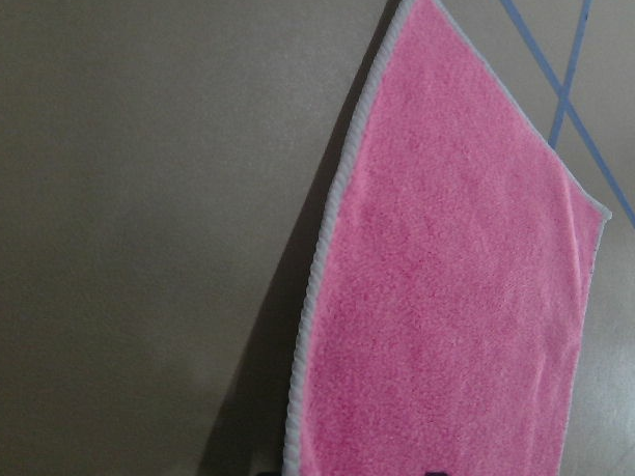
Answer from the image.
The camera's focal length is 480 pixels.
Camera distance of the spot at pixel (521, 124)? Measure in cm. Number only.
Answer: 28.2
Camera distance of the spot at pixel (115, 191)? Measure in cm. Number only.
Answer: 13.7
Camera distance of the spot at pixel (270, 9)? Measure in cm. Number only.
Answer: 17.3
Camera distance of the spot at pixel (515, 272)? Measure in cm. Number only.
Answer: 27.0
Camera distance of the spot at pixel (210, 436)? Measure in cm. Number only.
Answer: 15.4
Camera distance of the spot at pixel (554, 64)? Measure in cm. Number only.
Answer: 31.8
